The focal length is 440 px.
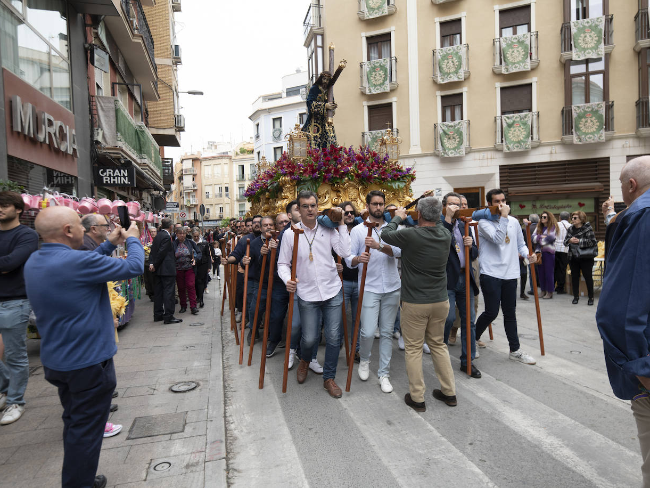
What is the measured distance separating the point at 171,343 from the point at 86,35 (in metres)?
9.84

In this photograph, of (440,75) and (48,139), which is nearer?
(48,139)

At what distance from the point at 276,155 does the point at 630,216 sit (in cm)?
4596

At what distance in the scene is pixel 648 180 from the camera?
243 centimetres

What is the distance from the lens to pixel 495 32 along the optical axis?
60.1 ft

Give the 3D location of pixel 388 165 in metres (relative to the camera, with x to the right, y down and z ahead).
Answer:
(1.20, -1.48, 8.31)

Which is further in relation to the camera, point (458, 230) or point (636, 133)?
point (636, 133)

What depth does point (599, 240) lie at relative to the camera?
17299mm

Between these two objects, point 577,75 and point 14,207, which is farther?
point 577,75

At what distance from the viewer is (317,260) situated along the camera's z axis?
193 inches

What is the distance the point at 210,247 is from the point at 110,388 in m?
11.9

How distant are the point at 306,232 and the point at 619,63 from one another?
18.4 m

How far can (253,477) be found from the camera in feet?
10.7

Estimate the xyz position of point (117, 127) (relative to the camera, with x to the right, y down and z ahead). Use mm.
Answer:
(-6053, -3417, 12914)

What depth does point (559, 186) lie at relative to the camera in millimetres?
17894

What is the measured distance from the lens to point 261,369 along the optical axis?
5.08 meters

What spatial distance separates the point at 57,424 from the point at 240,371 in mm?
2146

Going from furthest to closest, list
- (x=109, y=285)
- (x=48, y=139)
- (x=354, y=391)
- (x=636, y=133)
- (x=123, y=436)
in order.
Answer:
(x=636, y=133)
(x=48, y=139)
(x=109, y=285)
(x=354, y=391)
(x=123, y=436)

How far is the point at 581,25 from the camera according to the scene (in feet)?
55.7

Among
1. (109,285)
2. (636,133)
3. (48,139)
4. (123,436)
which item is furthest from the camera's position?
(636,133)

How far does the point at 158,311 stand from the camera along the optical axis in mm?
9335

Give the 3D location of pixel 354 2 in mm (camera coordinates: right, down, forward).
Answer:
(1345, -11060, 20140)

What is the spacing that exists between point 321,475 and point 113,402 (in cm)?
267
